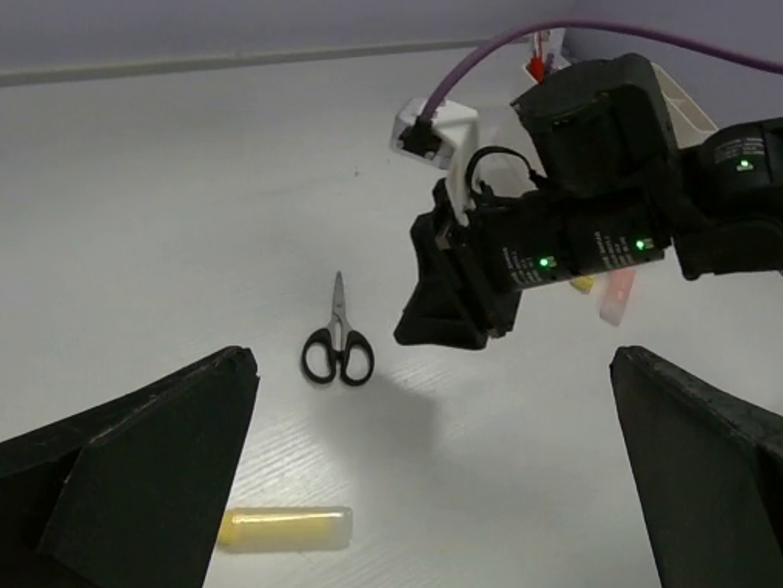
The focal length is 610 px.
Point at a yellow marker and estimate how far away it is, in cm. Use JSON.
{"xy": [247, 530], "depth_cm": 38.4}
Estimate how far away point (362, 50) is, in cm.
78.6
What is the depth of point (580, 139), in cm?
29.9
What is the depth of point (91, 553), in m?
0.09
